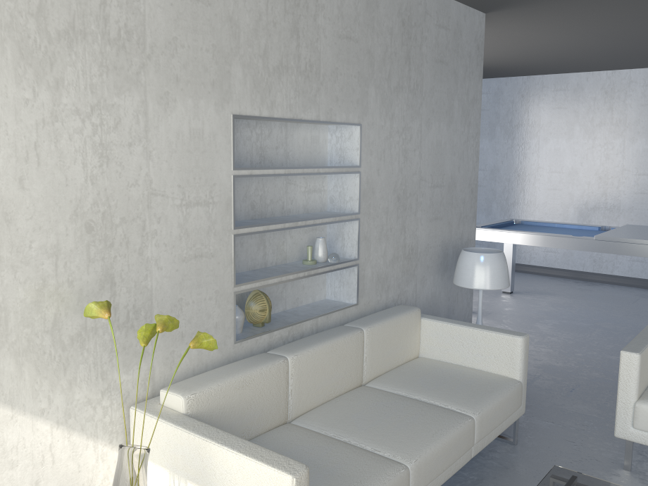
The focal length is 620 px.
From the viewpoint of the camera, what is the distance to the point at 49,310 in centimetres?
205

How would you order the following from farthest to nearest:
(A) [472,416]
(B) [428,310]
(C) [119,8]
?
(B) [428,310], (A) [472,416], (C) [119,8]

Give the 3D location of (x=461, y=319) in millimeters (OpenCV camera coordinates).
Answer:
(1000, 555, 4534)

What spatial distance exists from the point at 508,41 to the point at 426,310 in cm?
275

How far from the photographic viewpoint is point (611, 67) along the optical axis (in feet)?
22.9

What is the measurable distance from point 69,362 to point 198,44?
1.27 metres

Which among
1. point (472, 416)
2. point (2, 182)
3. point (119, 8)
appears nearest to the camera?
point (2, 182)

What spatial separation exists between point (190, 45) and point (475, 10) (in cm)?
254

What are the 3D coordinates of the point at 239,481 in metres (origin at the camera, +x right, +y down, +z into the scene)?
(-0.26, 0.74, 1.96)

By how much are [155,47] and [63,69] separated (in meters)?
0.38

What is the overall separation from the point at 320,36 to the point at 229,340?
4.89ft

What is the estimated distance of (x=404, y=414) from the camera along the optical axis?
276 cm

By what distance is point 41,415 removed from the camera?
207 centimetres

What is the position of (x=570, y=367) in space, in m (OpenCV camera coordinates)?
(1.78, 0.90, 4.52)

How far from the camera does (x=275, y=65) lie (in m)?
2.76

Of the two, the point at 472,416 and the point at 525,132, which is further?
the point at 525,132

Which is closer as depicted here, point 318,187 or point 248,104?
point 248,104

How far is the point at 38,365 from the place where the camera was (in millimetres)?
2041

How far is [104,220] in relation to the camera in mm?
2178

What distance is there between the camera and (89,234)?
2.14m

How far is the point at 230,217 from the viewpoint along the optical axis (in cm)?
264

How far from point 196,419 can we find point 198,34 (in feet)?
4.77

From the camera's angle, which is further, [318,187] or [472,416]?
[318,187]
